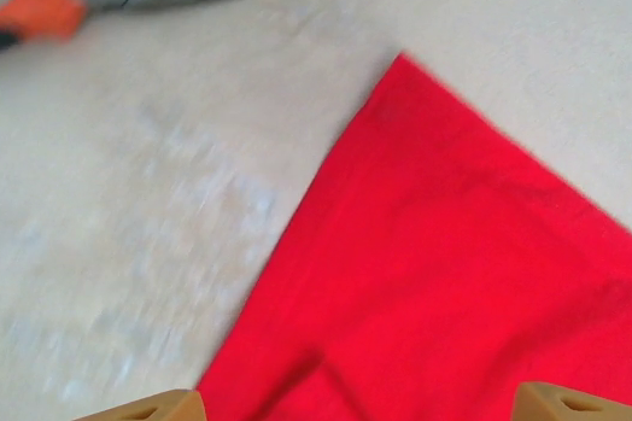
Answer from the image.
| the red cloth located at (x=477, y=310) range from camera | 24.6 cm |
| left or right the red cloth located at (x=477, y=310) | right |
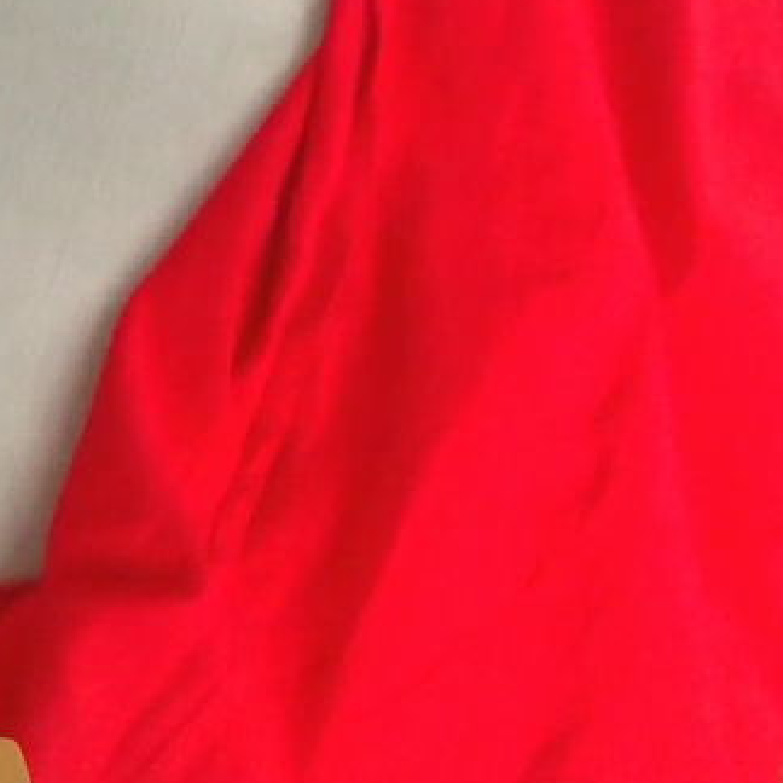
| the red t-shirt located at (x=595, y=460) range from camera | 27.9 cm |
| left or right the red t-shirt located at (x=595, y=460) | right |
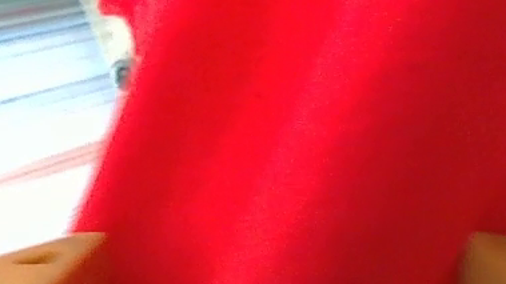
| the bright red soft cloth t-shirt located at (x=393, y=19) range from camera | 7.3 cm |
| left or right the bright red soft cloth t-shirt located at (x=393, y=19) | right |
